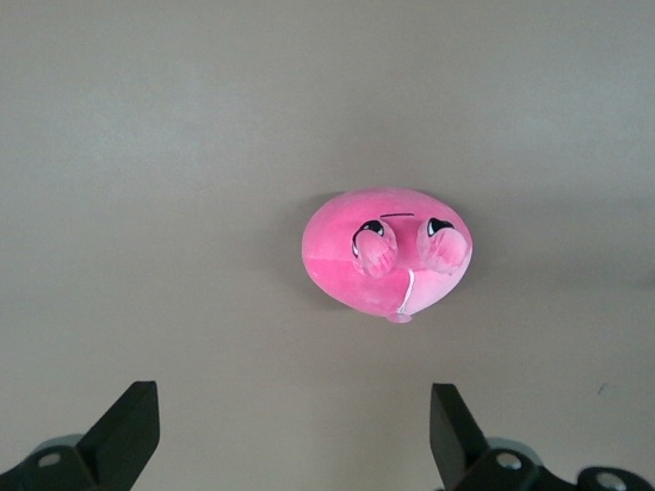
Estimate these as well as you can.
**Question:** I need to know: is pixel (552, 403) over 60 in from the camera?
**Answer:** No.

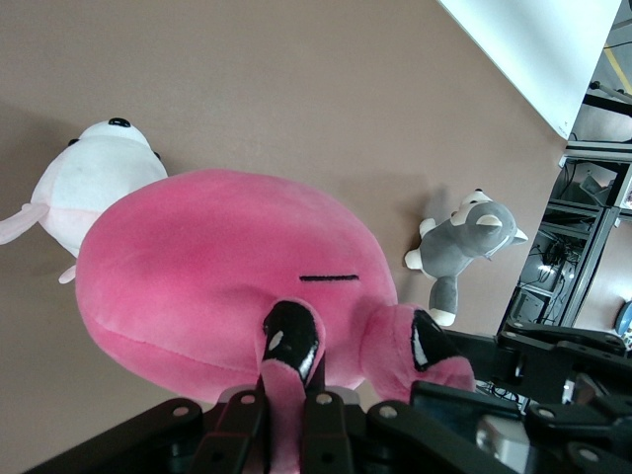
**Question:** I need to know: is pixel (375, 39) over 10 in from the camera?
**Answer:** Yes.

